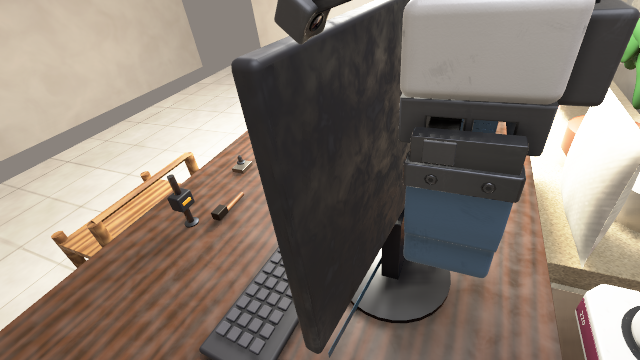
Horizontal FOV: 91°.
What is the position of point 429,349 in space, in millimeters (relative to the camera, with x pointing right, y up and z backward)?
(212, -328, -613)

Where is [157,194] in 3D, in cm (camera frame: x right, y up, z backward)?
(-76.0, -6.8, -148.2)

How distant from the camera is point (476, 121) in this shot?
0.211m

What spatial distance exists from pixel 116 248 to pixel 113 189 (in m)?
2.063

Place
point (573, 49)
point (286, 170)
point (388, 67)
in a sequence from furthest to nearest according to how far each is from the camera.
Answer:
point (388, 67) → point (286, 170) → point (573, 49)

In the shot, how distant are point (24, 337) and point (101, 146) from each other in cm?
321.5

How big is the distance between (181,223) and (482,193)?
3.360 feet

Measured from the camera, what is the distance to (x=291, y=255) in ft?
1.055

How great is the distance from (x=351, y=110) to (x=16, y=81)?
15.018 feet

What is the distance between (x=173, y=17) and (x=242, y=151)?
483.5cm

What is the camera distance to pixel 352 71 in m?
0.326

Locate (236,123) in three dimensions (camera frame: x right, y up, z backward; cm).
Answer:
(-92.0, 62.3, -349.3)

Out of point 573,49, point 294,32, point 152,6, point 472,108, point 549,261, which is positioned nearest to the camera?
point 573,49

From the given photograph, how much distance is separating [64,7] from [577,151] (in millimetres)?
5009

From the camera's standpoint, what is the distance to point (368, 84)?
0.367m

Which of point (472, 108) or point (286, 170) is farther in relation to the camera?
point (286, 170)

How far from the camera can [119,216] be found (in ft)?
4.513

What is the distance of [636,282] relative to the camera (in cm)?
92.7

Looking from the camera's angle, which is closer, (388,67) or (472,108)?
(472,108)

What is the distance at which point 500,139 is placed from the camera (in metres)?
0.109

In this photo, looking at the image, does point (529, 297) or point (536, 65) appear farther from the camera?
point (529, 297)

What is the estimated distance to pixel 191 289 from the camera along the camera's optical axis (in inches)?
31.11

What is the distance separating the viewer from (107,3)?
4095mm
